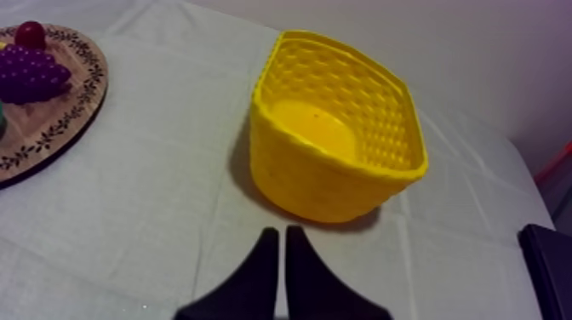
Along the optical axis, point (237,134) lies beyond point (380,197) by 3.3 inches.
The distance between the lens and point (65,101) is 11.6 inches.
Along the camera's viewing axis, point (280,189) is 11.8 inches out.
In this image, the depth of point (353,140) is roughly 17.5 inches.
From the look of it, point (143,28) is 17.5 inches from the camera.
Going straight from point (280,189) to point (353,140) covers 7.1 inches.
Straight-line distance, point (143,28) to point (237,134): 10.0 inches.
